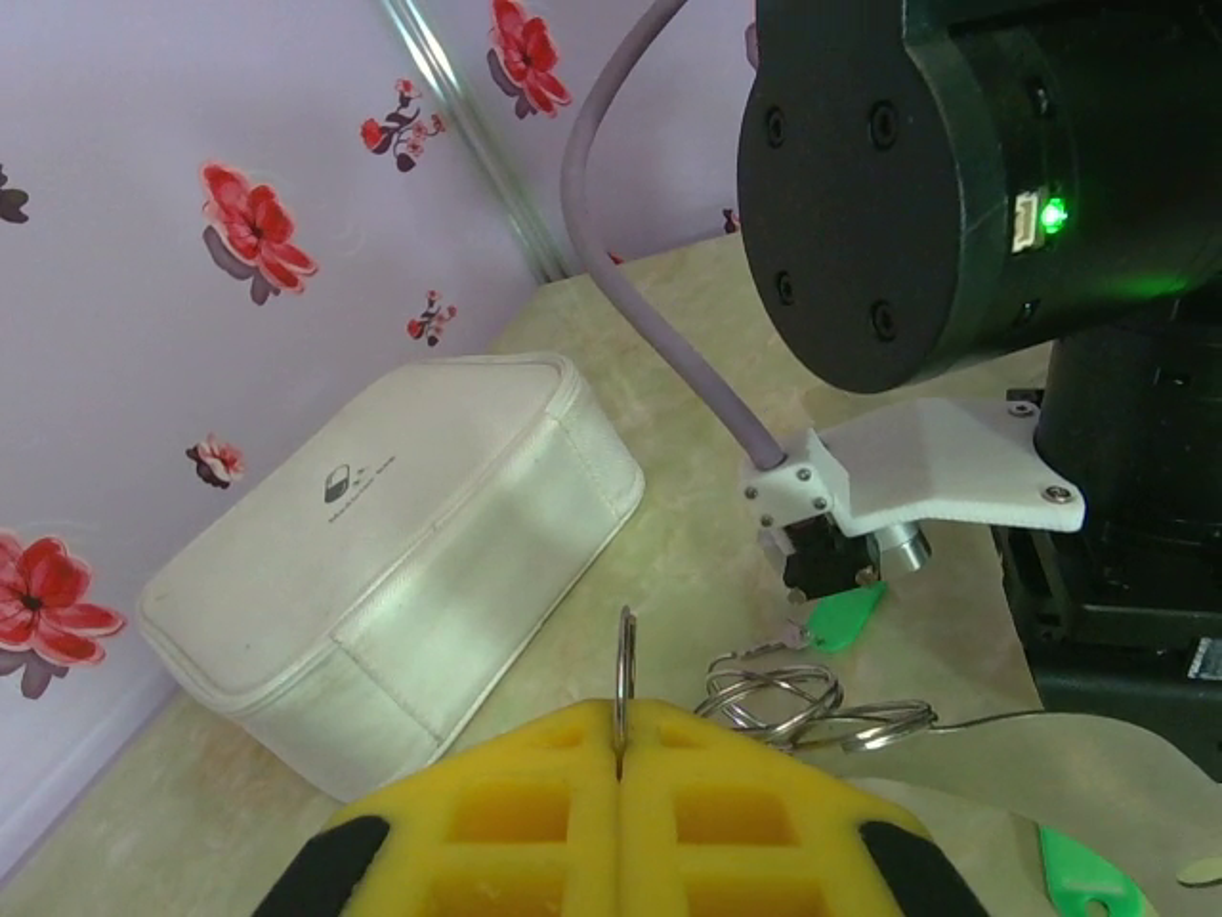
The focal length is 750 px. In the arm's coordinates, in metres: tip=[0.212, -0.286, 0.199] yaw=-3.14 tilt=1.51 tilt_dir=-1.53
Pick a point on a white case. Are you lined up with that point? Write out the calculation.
White case: pixel (346, 616)
Spot straight below the gripper: below the picture
Error right in the picture ≈ -0.186 m
Error up in the picture ≈ 0.175 m
Picture right, in the arm's axes = (cos(yaw), sin(yaw)) = (cos(-3.14), sin(-3.14)) = (-1.000, -0.002)
Picture up, in the arm's axes = (-sin(yaw), cos(yaw)) = (0.002, -1.000)
Move = error right · picture right + error up · picture up = -0.186 · (-1.000, -0.002) + 0.175 · (0.002, -1.000) = (0.186, -0.175) m
New position = tip + move = (0.212, -0.286) + (0.186, -0.175) = (0.398, -0.461) m
Length of the move = √(0.186² + (-0.175)²) = 0.255 m
Lined up (within 0.02 m)? 0.255 ≥ 0.02, so no
